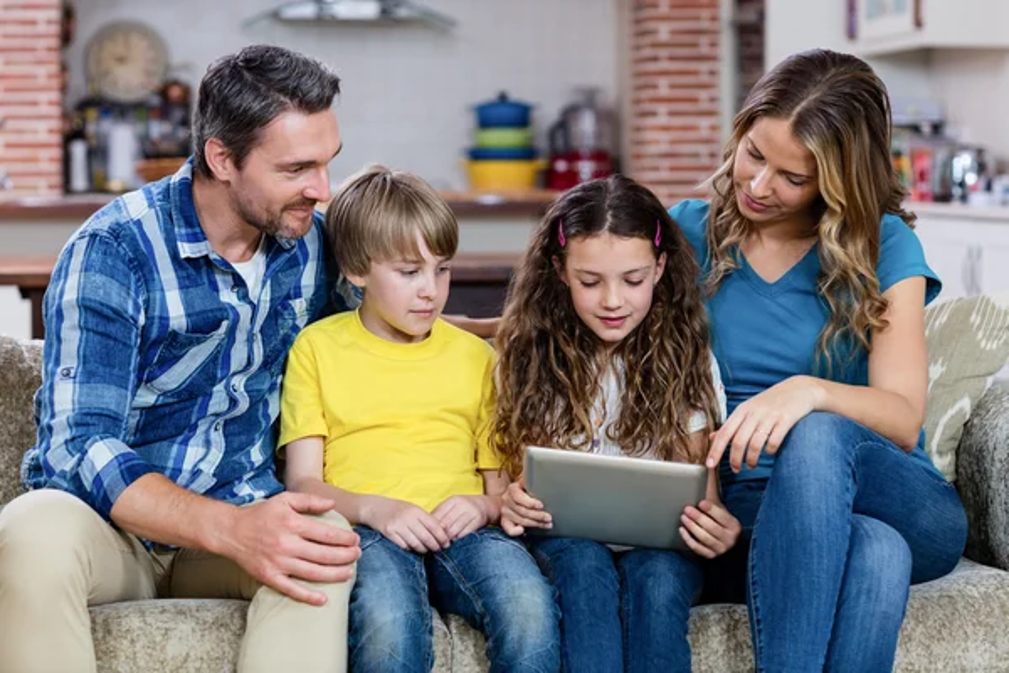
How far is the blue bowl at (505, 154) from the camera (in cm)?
752.0
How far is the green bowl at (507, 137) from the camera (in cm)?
748.8
